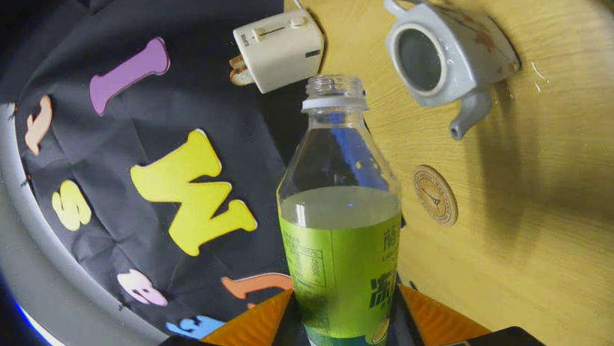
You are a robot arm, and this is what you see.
How much distance separates the camera from the spot at pixel [407, 171], in millimetres? Reply in plain English.

The camera is 351 mm from the spot at pixel [407, 171].

I want to know how far the spot at pixel [486, 199] is from the camera. Measure in millimetres. Reply in plain English.

191 mm.

What distance is there between the spot at pixel [161, 257] and the spot at pixel [520, 200], in millimetres? Reply in plain English.

It's about 948 mm.

Let me know whether the spot at pixel [520, 200] is farther from the camera than 300 mm. Return a boolean.

false

I want to know how far the spot at pixel [315, 189] is from the camera. Measure in millimetres. Reply in plain English.

It's 94 mm away.

What's the distance from my viewpoint to the spot at pixel [474, 275], in millimetres? Reply in plain English.

Roughly 253 mm from the viewpoint.

Does the gap between the lens and the spot at pixel [534, 101] exceed 60 mm? Return a boolean.

true

the depth at the spot at pixel [161, 257], in millimetres? Reply in plain English.

I'd say 692 mm.

